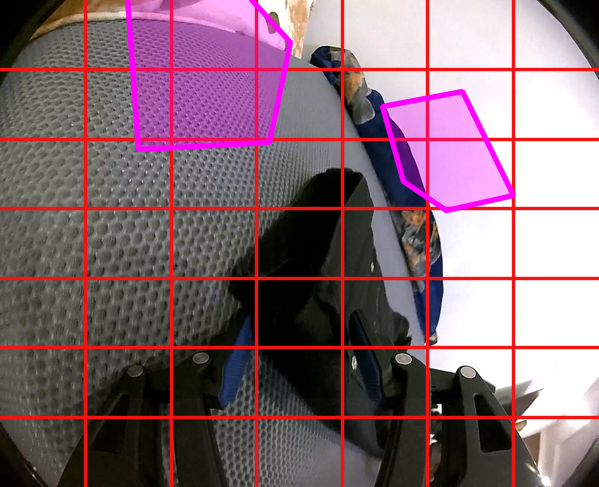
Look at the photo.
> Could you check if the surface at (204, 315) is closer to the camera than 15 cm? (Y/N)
Y.
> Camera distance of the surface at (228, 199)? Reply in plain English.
Along the camera's viewing axis, the surface at (228, 199) is 12.5 cm out.
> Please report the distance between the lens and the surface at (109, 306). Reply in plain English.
The estimated depth of the surface at (109, 306) from the camera is 6.1 cm.
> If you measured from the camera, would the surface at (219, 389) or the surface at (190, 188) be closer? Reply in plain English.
Between the surface at (219, 389) and the surface at (190, 188), the lens is nearest to the surface at (219, 389).
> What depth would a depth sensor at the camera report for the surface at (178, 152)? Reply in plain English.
From where the picture was taken, the surface at (178, 152) is about 9.9 cm away.
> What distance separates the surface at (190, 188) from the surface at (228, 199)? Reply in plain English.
The distance separating the surface at (190, 188) and the surface at (228, 199) is roughly 2.7 cm.
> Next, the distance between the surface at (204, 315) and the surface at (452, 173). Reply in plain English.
The surface at (452, 173) lies at a distance from the surface at (204, 315) of about 70.7 cm.
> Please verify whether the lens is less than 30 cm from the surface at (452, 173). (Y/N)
N.
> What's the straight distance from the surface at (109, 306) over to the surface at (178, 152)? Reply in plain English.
The Euclidean distance from the surface at (109, 306) to the surface at (178, 152) measures 8.1 cm.
